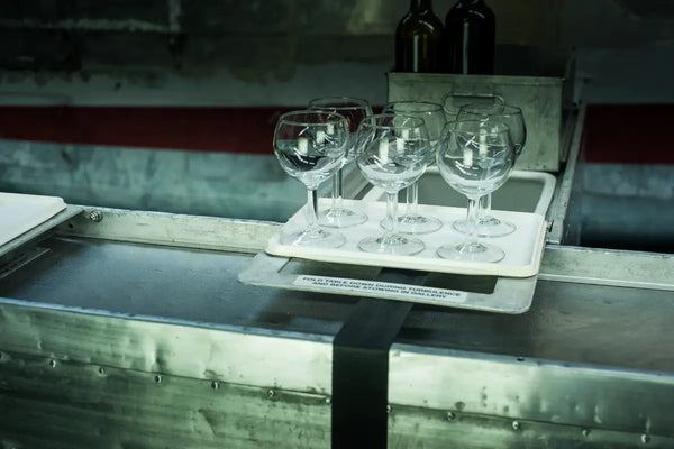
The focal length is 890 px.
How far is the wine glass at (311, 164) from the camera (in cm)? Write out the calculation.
Edge pixels: (314, 109), (308, 246)
True size ≈ 19.0 cm
Size in pixels = sqrt((314 - 308)^2 + (246 - 109)^2) = 137 px
Depth = focal length * true size / size in pixels = 890 * 19.0 / 137 = 123.4 cm
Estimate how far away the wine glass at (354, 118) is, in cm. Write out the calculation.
Edge pixels: (337, 97), (352, 226)
True size ≈ 20.6 cm
Size in pixels = sqrt((352 - 337)^2 + (226 - 97)^2) = 130 px
Depth = focal length * true size / size in pixels = 890 * 20.6 / 130 = 141.0 cm
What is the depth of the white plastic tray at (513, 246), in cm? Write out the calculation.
Edge pixels: (271, 235), (542, 255)
True size ≈ 37.3 cm
Size in pixels = sqrt((542 - 271)^2 + (255 - 235)^2) = 272 px
Depth = focal length * true size / size in pixels = 890 * 37.3 / 272 = 122.0 cm
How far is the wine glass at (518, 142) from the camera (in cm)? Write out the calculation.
Edge pixels: (494, 103), (489, 237)
True size ≈ 22.0 cm
Size in pixels = sqrt((494 - 489)^2 + (237 - 103)^2) = 134 px
Depth = focal length * true size / size in pixels = 890 * 22.0 / 134 = 146.1 cm
